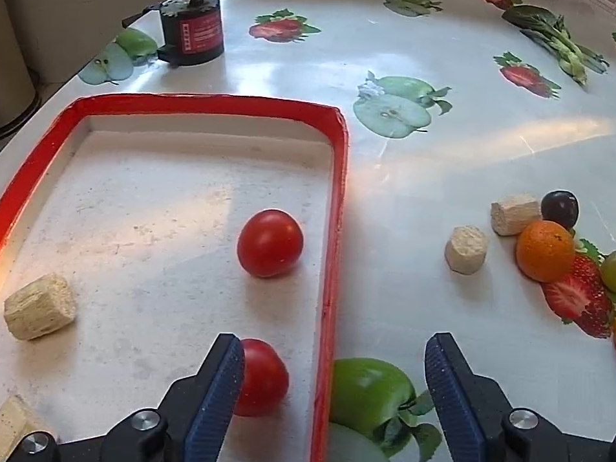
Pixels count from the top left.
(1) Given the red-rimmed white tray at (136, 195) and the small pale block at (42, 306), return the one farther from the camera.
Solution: the red-rimmed white tray
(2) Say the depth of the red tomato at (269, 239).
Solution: 18.6 cm
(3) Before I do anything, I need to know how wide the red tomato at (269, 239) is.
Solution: 3.1 cm
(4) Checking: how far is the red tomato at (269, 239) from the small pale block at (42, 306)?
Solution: 11.9 cm
